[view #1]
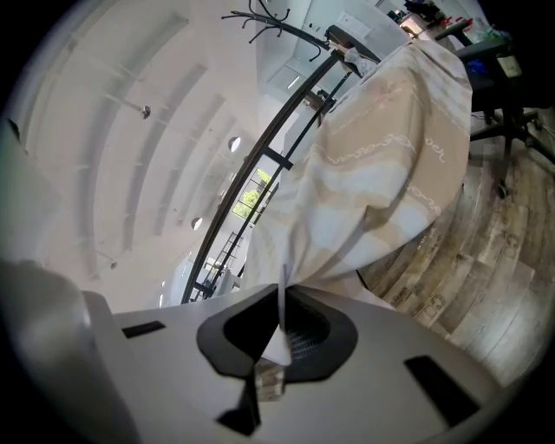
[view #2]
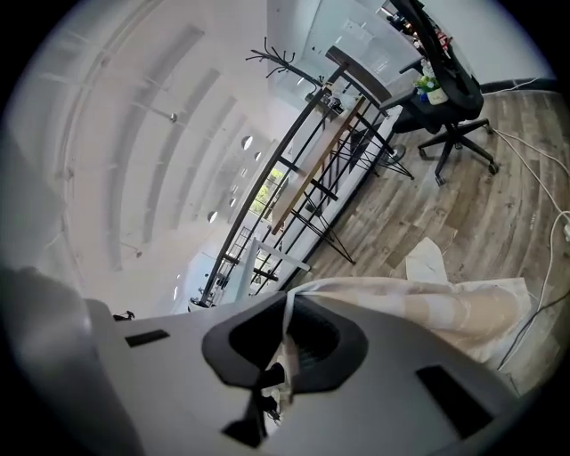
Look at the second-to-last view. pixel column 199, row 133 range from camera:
3.4 meters
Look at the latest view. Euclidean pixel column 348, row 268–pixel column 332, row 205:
0.8 meters
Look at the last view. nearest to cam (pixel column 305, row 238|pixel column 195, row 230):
pixel column 305, row 238
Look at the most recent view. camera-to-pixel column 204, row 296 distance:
1.8 meters
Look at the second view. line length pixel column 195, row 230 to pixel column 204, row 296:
4.4 meters
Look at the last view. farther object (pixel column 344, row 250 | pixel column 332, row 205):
pixel column 332, row 205
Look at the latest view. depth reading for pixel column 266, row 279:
1.9 meters
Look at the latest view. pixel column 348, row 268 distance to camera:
1.1 meters
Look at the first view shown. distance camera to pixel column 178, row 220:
4.6 meters
